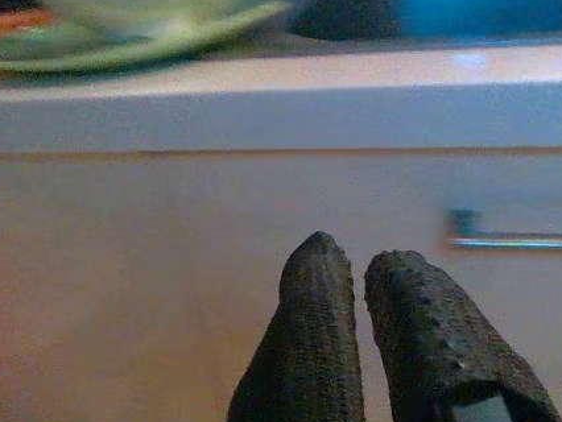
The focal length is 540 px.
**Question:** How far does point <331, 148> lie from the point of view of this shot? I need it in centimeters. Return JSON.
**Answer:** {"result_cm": 29.4}

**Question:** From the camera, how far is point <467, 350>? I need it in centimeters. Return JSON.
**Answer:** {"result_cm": 6.4}

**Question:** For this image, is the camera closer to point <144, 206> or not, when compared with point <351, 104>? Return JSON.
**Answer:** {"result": false}

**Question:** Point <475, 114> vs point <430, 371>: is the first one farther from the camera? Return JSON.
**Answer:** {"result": true}

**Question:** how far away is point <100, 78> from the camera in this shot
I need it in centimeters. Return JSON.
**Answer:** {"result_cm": 34.6}

